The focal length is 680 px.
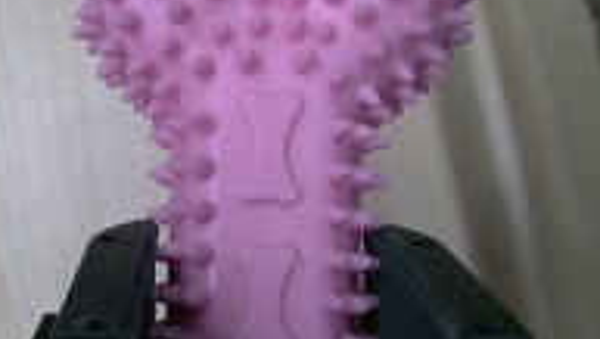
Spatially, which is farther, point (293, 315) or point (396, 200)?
point (396, 200)

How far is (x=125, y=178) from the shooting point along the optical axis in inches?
7.27

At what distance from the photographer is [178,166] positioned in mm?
80

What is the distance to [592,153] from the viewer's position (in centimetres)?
18.7

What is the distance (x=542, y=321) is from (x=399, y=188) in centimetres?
4.8

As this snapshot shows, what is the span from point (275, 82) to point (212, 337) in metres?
0.03

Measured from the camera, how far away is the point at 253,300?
0.08m

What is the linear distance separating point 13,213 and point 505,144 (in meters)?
0.14

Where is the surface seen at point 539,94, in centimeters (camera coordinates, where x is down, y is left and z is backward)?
(-1.9, -6.1, -19.0)

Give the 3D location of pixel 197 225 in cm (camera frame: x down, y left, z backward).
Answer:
(0.7, 1.2, -7.8)

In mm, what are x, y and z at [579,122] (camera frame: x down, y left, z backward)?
(-11, -71, -189)

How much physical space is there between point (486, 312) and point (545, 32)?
0.14 m

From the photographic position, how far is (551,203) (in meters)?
0.18

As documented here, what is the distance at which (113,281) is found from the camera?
0.07 metres

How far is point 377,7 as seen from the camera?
0.08 meters

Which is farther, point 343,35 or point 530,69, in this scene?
point 530,69

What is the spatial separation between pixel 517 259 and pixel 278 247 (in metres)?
0.12

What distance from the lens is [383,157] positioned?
0.611ft

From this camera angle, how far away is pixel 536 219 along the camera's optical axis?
183 millimetres

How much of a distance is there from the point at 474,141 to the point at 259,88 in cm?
11.8

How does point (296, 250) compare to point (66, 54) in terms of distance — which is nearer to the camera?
point (296, 250)
